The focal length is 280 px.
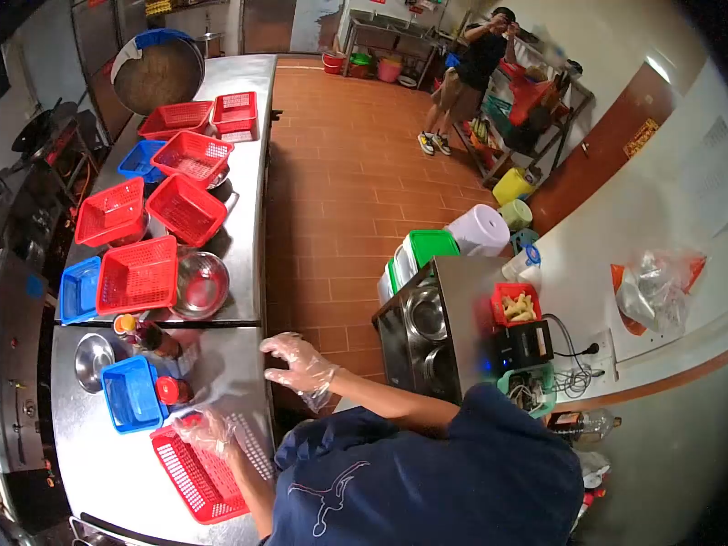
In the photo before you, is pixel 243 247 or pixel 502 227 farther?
pixel 502 227

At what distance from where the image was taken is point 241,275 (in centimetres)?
73.4

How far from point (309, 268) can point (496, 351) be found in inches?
47.72

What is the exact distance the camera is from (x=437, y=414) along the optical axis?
41.8cm

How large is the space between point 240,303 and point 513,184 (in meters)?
2.693

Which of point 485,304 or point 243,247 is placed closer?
point 243,247

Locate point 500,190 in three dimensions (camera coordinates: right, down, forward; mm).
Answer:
(1380, -822, 2476)

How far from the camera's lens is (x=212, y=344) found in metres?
0.649

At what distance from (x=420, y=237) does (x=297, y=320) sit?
837 mm

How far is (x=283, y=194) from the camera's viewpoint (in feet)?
6.288

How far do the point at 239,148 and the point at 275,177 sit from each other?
102.7 cm

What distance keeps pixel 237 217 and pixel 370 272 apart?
1.138 meters

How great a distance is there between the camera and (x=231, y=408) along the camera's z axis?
58.2 centimetres

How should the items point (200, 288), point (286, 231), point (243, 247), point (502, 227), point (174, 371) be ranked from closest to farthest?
point (174, 371), point (200, 288), point (243, 247), point (502, 227), point (286, 231)

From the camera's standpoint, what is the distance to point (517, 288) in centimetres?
92.9

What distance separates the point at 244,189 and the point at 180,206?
24.1 cm

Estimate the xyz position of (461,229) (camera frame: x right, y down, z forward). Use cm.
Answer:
(49.5, -21.7, 133.5)

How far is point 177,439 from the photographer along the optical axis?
19.31 inches

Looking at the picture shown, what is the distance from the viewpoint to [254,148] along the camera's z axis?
0.985 metres

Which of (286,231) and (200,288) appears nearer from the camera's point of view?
(200,288)

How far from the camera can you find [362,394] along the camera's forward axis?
45.9 cm

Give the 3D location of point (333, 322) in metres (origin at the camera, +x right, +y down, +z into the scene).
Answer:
(-0.176, 0.287, 1.587)

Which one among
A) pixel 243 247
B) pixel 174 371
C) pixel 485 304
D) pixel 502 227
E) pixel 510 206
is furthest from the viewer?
pixel 510 206
